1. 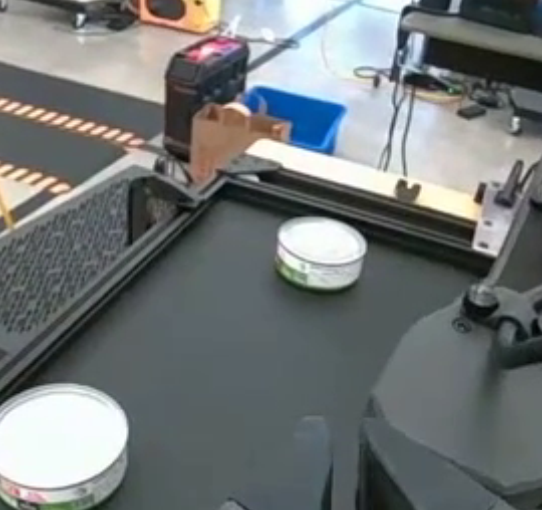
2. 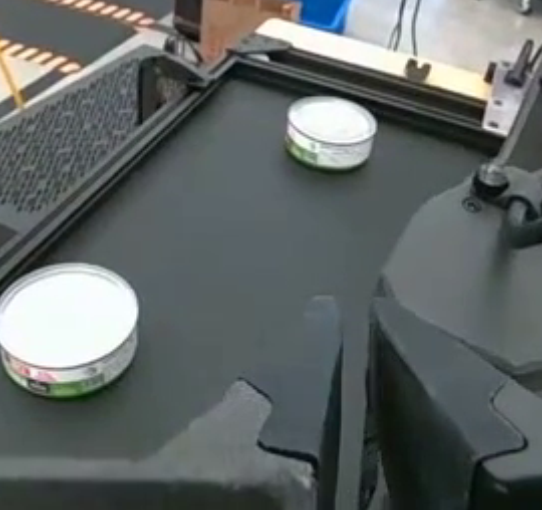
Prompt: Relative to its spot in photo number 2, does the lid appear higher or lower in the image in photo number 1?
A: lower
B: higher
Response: A

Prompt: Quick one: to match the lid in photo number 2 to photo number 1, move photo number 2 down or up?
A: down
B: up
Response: A

